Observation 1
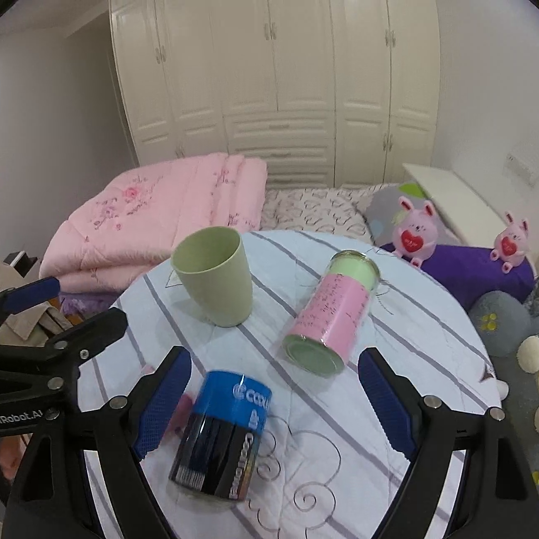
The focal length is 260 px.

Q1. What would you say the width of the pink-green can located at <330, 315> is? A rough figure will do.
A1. Roughly 0.05 m

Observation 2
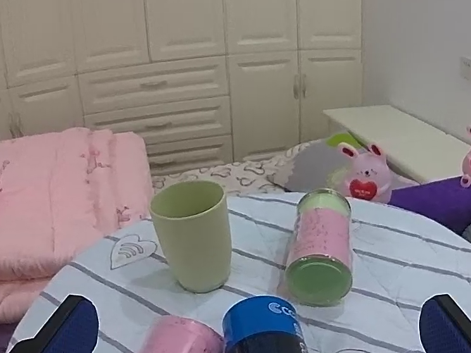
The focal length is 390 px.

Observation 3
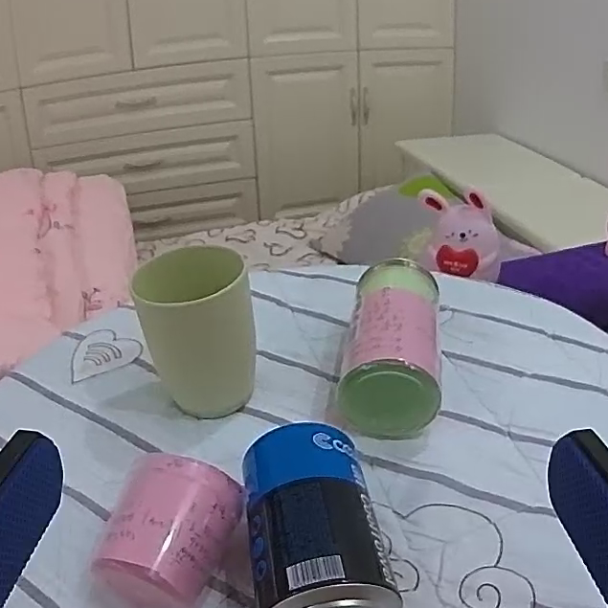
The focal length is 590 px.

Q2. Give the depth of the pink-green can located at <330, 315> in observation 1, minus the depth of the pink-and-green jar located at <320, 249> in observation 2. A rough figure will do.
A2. -0.13 m

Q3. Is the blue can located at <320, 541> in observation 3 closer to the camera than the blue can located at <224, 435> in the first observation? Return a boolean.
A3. False

